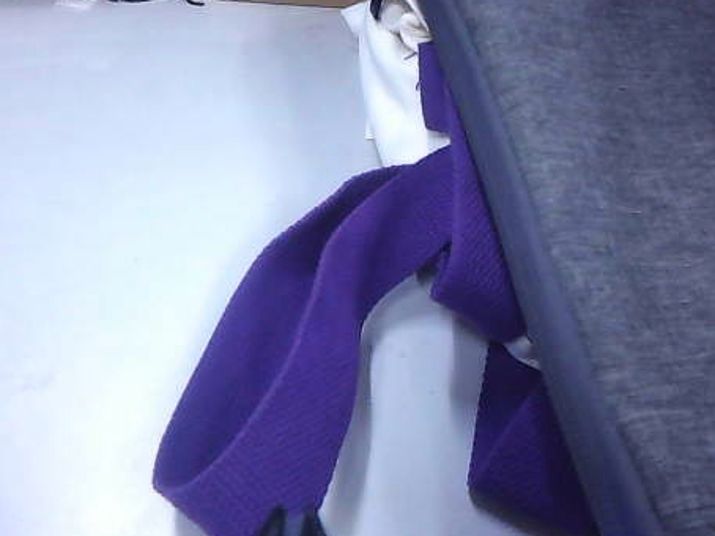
Measured from the camera, the grey case @ (635,182) is 21cm away.
The direct distance between pixel (134,495) and the grey case @ (635,182) works out to 18cm.
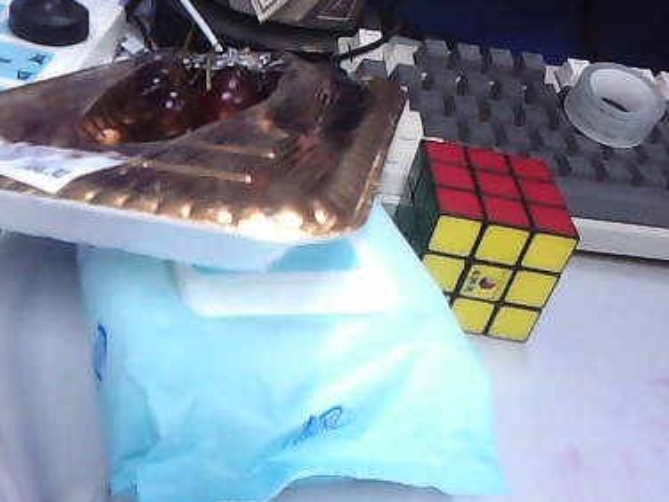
Measured from the camera, the foil tray @ (146,148) is 23cm away.
The direct distance between the puzzle cube @ (488,237) and pixel (196,164) works out to 14cm.
